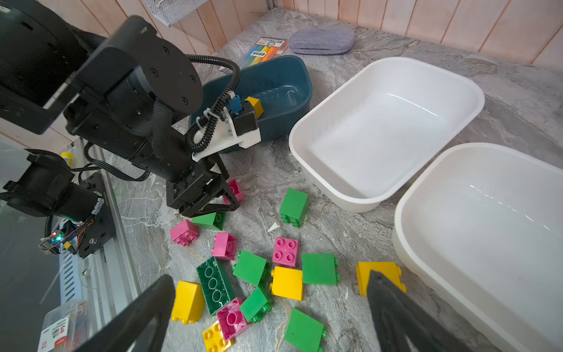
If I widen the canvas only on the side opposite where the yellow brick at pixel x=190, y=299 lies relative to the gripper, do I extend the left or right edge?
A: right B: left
A

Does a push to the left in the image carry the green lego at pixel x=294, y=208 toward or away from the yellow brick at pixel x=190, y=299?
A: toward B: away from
A

